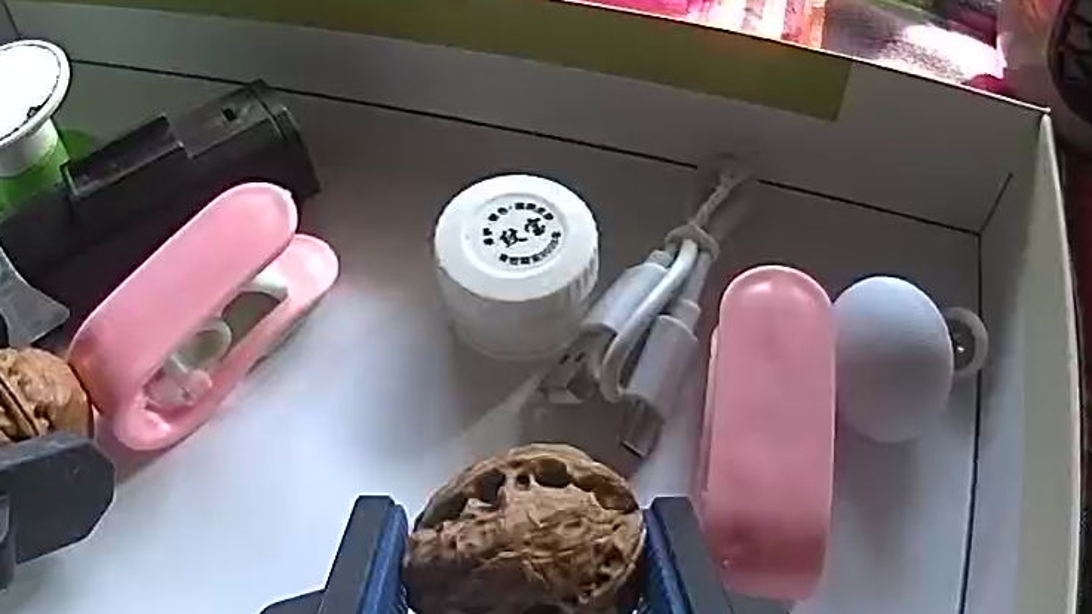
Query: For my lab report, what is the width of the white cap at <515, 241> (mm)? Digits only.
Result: 25
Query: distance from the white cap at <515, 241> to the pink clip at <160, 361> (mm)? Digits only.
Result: 59
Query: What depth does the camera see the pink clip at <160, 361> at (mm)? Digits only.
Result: 133
